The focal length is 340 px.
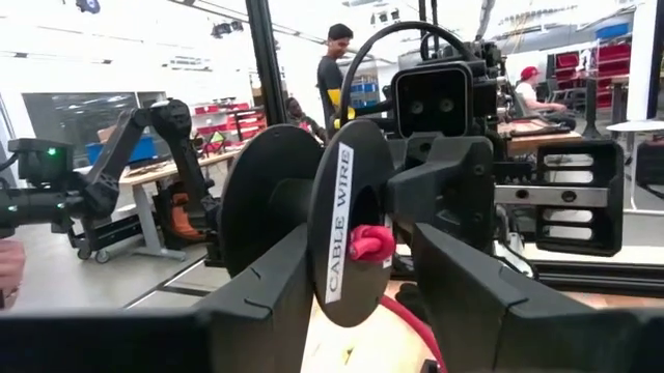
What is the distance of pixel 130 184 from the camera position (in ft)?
8.721

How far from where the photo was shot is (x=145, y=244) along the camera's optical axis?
325.5 cm

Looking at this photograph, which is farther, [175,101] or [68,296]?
[68,296]

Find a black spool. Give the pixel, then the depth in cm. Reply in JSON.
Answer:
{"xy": [344, 232], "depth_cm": 10.2}

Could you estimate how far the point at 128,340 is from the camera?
0.034 metres

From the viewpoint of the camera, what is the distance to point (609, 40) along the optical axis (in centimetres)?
467.5

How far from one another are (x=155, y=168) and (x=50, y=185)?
2.796m

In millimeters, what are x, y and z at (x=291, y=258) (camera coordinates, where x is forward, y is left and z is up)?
(78, 9, -17)

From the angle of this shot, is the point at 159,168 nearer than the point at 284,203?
No

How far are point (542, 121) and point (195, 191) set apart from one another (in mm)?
2349

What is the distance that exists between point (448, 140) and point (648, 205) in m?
3.624

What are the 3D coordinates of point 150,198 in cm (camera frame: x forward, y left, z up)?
(320.1, 171.9, -14.0)

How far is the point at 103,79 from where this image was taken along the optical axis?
14.682 ft

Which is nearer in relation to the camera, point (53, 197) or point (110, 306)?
point (53, 197)

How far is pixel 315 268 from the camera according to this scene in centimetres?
9.0

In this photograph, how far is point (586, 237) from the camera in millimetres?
168

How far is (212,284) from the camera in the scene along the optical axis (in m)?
2.446

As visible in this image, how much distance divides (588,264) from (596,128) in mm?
5628
